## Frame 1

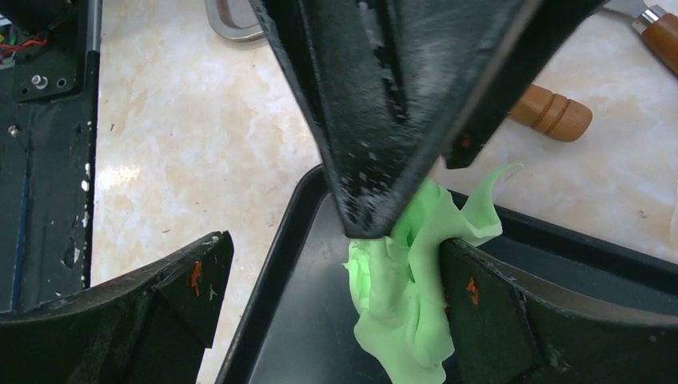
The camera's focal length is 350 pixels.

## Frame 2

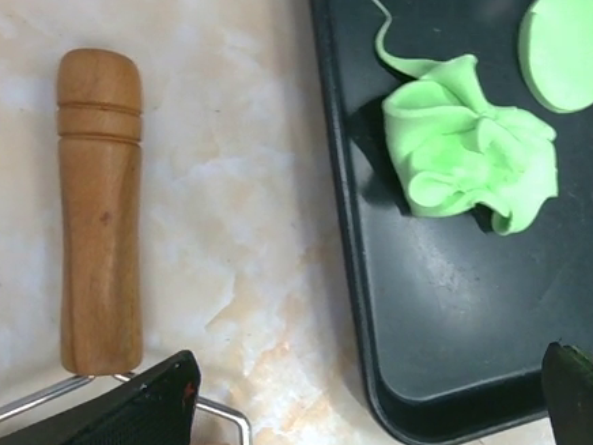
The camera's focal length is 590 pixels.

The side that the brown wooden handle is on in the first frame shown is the right.
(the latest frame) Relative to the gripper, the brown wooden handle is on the left.
